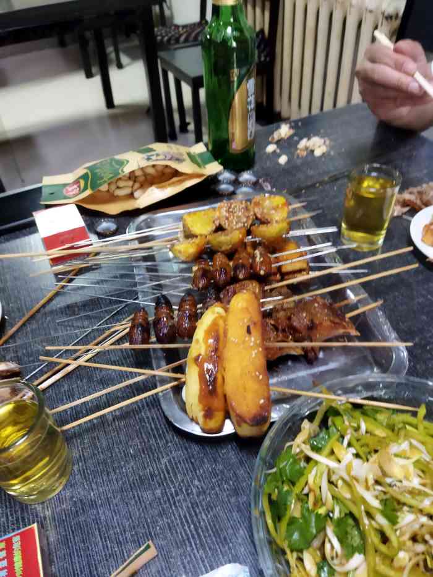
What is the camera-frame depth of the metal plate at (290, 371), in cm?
49.6
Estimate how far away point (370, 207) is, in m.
0.503
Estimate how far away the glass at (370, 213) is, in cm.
53.1
